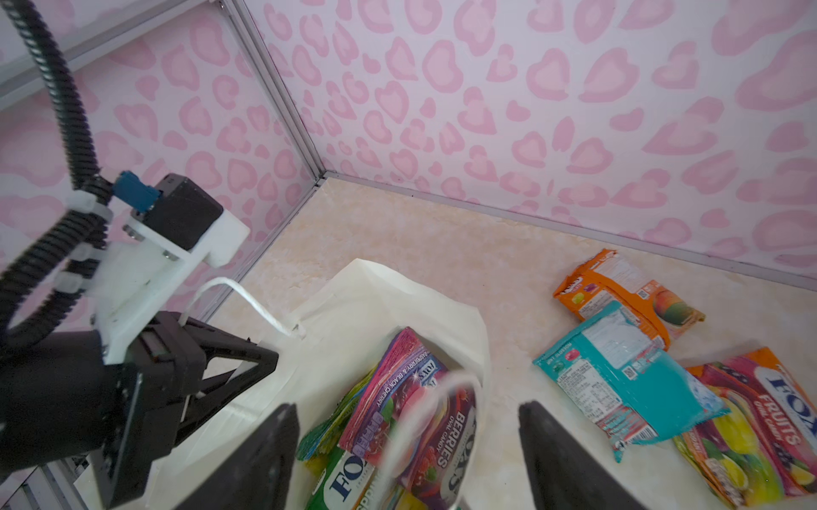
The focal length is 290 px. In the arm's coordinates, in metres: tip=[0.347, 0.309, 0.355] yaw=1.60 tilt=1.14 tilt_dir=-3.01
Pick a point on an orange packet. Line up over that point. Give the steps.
Orange packet: pixel (605, 280)
Where the gripper would land: (452, 463)
Offset right in the image ≈ 0.240 m
Offset up in the image ≈ 0.215 m
Image right, in the arm's axes = (cos(yaw), sin(yaw)) = (cos(1.60), sin(1.60)) = (-0.029, 1.000)
Image up, in the arm's axes = (-sin(yaw), cos(yaw)) = (-1.000, -0.029)
Move = offset right × image right + offset up × image up = 0.240 × (-0.029, 1.000) + 0.215 × (-1.000, -0.029) = (-0.222, 0.234) m
Goal = tip + move = (0.347, 0.309) + (-0.222, 0.234) = (0.125, 0.543) m
Distance to move = √((-0.222)² + 0.234²) = 0.323 m
Lined up before the move (within 0.02 m)? 0.323 ≥ 0.02, so no
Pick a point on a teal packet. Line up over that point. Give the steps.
Teal packet: pixel (645, 400)
Where the gripper would land: (452, 463)
Offset right in the image ≈ 0.222 m
Offset up in the image ≈ 0.061 m
Image right, in the arm's axes = (cos(yaw), sin(yaw)) = (cos(1.60), sin(1.60)) = (-0.029, 1.000)
Image up, in the arm's axes = (-sin(yaw), cos(yaw)) = (-1.000, -0.029)
Move = offset right × image right + offset up × image up = 0.222 × (-0.029, 1.000) + 0.061 × (-1.000, -0.029) = (-0.067, 0.220) m
Goal = tip + move = (0.347, 0.309) + (-0.067, 0.220) = (0.280, 0.529) m
Distance to move = √((-0.067)² + 0.220²) = 0.230 m
Lined up before the move (within 0.02 m)? 0.230 ≥ 0.02, so no
